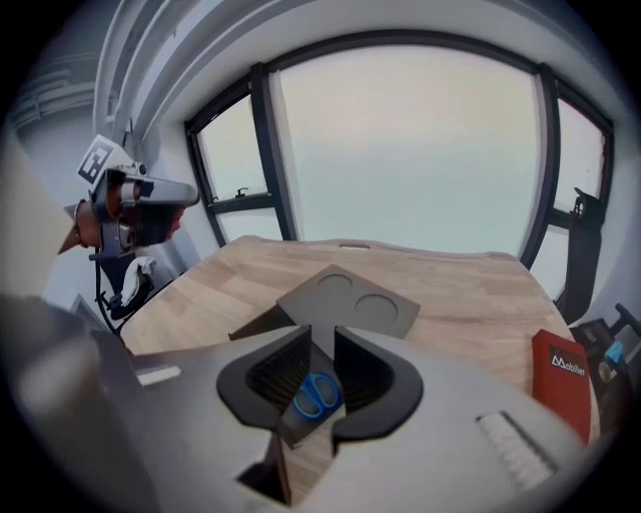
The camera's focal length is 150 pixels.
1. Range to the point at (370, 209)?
I'd say 85.7 centimeters.
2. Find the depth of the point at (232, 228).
I'd estimate 133.5 centimeters.
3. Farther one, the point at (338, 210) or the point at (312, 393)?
The point at (338, 210), by depth.
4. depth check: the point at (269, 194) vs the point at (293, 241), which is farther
That's the point at (269, 194).
